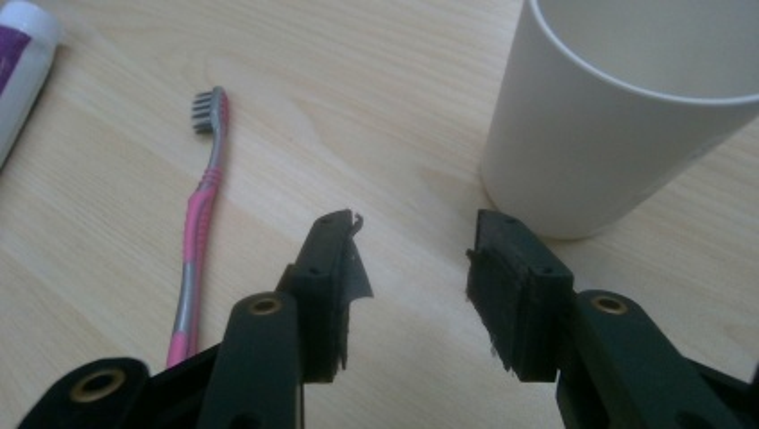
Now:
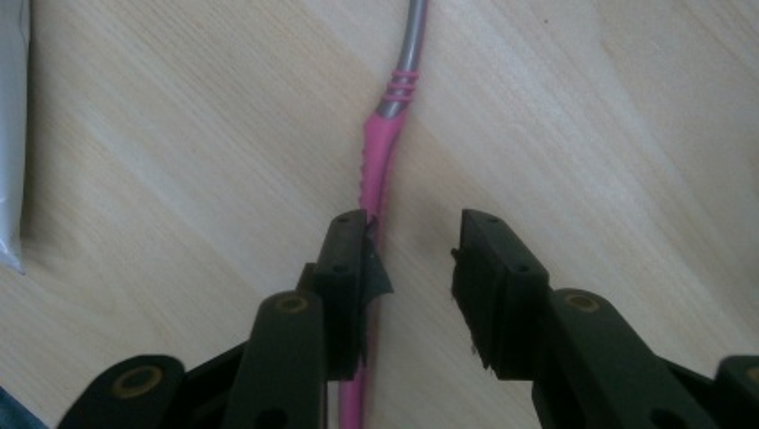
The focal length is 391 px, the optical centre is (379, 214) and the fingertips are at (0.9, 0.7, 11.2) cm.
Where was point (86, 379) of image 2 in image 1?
out of view
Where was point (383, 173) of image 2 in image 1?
[198, 221]
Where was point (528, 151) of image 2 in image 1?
[295, 199]
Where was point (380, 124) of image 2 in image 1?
[198, 198]
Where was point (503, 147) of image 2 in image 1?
[280, 201]
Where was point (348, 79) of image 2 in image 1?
[182, 185]
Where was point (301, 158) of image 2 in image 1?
[153, 234]
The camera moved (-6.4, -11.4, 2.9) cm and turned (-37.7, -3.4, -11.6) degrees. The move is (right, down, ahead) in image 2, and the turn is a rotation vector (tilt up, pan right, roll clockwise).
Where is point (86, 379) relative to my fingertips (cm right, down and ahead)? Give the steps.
Same point in image 1: out of view, so can't triangulate
Depth by eye: about 15.6 cm
Right of the camera: about -11.8 cm
Down from the camera: about 6.7 cm
Offset = (right, down, depth) - fingertips = (-11.8, 6.7, 15.6) - (0.9, 0.7, 11.2) = (-12.7, 6.0, 4.4) cm
Between the fingers? no
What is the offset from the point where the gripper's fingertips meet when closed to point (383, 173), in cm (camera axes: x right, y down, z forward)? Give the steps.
Same point in image 1: (198, 221)
Lens distortion: small
Corrected for the turn = (198, 221) rotated by (37.7, 3.4, 11.6) degrees = (214, -121)
Parallax in y = -121 - 173 = -294 px
Pixels from centre = -121 - 214 = -335 px
Depth = (focal length * move down - pixels from centre * move ahead) / parallax = (391 * (-11.4) - (-335) * 2.9) / (-294) = (-4457.4 - (-971.5)) / (-294) = -3485.9 / (-294) = 11.9 cm
Right of the camera = (x - centre x) * depth / focal length = (383 - 379) * 11.9 / 391 = 0.1 cm
Down from the camera = (y - centre y) * depth / focal length = (173 - 214) * 11.9 / 391 = -1.2 cm
Offset = (right, down, depth) - fingertips = (0.1, -1.2, 11.9) - (0.9, 0.7, 11.2) = (-0.8, -1.9, 0.7) cm
Between the fingers? maybe
